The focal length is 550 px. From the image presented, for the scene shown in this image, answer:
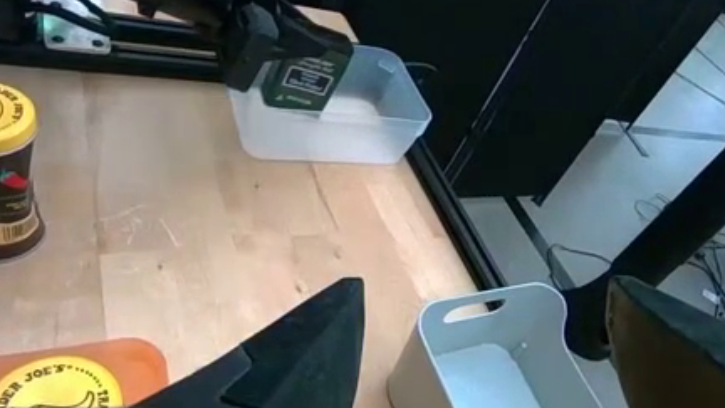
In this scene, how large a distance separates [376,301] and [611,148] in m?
2.632

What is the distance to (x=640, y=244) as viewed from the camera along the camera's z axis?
1.467 m

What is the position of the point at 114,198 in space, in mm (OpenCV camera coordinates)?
(-187, -4, 443)

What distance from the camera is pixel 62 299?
37.6cm

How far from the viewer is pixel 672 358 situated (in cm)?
7.3

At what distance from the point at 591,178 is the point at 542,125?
82.5cm

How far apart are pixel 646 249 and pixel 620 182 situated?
116.8 cm

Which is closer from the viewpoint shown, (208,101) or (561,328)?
(561,328)

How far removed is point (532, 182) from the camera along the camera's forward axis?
201.6 cm

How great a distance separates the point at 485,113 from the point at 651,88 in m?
1.363

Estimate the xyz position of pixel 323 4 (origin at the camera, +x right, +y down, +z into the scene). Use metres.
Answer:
(-0.087, -0.463, 1.279)

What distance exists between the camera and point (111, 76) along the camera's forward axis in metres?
0.537

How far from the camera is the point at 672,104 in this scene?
11.383 feet

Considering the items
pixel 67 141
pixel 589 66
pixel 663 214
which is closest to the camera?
pixel 67 141

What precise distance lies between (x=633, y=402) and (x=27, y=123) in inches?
13.34

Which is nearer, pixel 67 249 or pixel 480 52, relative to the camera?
pixel 67 249

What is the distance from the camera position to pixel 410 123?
53.8cm

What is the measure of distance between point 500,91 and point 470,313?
4.060 ft

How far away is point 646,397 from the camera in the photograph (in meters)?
0.081

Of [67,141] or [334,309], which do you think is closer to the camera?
[334,309]

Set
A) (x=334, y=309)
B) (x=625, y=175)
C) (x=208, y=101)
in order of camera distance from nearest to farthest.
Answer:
(x=334, y=309) → (x=208, y=101) → (x=625, y=175)

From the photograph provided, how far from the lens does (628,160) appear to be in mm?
2696

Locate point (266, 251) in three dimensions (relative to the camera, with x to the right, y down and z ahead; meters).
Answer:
(-0.076, 0.038, 0.456)
